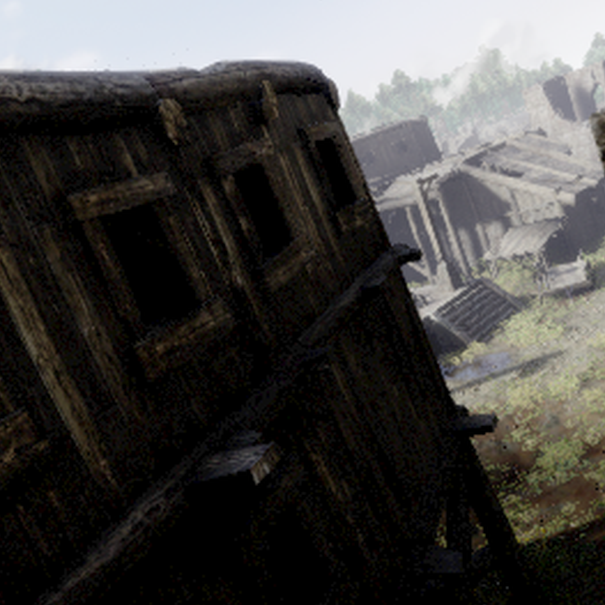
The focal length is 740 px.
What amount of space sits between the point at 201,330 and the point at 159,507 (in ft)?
5.11

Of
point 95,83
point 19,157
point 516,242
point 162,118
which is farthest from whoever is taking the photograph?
point 516,242

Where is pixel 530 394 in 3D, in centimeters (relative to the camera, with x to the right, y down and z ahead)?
(659, 265, 2089)

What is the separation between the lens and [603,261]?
101 feet

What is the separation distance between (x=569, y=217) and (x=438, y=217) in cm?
764

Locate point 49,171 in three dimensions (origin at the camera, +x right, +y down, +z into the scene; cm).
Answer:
(-172, -90, 516)

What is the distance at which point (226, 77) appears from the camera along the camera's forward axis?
301 inches

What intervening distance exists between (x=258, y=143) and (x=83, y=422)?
4.06m

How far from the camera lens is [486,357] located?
2552cm

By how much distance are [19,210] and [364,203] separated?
6.10m

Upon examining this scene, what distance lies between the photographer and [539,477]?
57.7ft

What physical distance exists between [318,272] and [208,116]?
2185 mm

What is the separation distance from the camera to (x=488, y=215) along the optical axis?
37.9 metres

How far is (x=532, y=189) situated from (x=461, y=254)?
189 inches

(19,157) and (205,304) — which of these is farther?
(205,304)

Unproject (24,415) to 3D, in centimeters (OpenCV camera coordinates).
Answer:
(-155, 63, 426)

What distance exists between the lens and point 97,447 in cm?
474

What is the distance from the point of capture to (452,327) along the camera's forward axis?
2718 centimetres

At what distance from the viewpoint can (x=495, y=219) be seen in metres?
37.6

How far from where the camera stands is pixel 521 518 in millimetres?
16104

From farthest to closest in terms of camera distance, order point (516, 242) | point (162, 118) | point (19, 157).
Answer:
point (516, 242) → point (162, 118) → point (19, 157)

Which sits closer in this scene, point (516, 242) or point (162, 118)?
point (162, 118)
